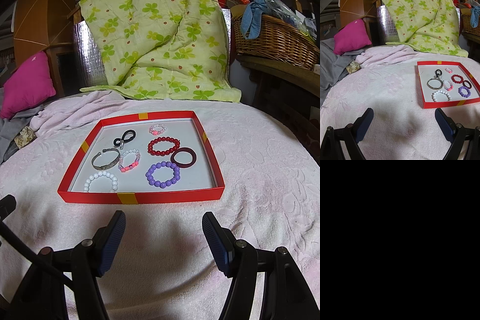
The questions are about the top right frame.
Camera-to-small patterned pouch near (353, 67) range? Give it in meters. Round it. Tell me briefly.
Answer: The small patterned pouch near (353, 67) sits about 0.53 meters away.
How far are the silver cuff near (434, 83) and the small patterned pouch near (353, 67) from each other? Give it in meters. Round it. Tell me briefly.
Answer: Close to 0.55 meters.
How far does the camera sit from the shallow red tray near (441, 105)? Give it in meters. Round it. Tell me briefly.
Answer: Close to 0.20 meters.
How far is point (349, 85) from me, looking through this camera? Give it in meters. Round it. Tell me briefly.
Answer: Somewhere near 0.38 meters.
